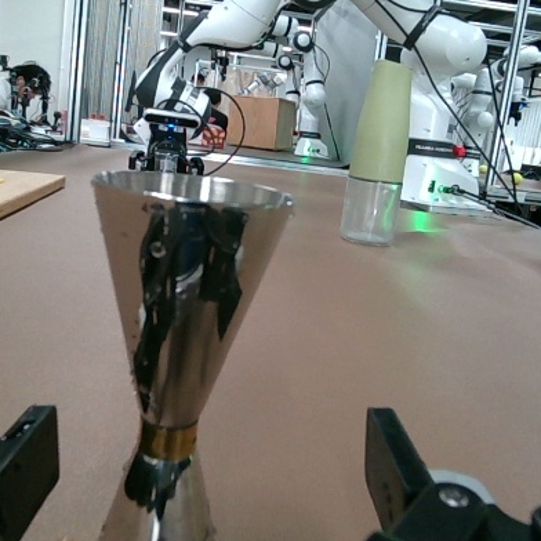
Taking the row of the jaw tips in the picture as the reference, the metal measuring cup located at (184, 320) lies above it.
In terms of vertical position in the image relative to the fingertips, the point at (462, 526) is further down.
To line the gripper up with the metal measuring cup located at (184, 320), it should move 0.4 cm left and 4.3 cm up.
